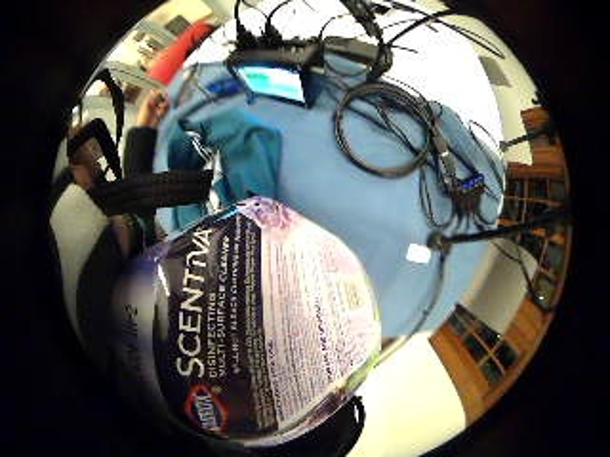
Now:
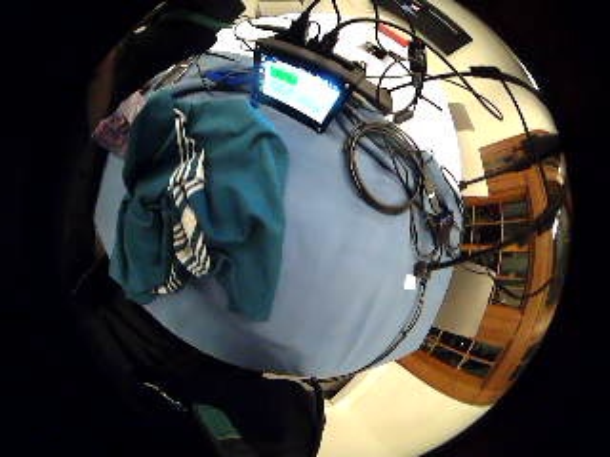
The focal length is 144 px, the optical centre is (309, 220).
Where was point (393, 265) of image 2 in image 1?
[398, 234]
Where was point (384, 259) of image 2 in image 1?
[384, 226]
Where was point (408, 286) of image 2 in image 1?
[418, 258]
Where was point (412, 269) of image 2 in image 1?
[425, 240]
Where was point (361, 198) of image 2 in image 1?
[355, 165]
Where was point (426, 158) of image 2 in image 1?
[437, 111]
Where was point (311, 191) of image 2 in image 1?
[304, 164]
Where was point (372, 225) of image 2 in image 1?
[369, 190]
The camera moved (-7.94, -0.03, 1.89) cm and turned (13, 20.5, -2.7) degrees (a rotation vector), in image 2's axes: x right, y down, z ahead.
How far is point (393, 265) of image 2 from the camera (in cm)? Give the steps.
Match in image 1: (398, 234)
Lens distortion: too large to triangulate
Depth ≈ 20.6 cm
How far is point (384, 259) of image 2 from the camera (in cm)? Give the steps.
Match in image 1: (384, 226)
Lens distortion: too large to triangulate
Depth ≈ 20.1 cm
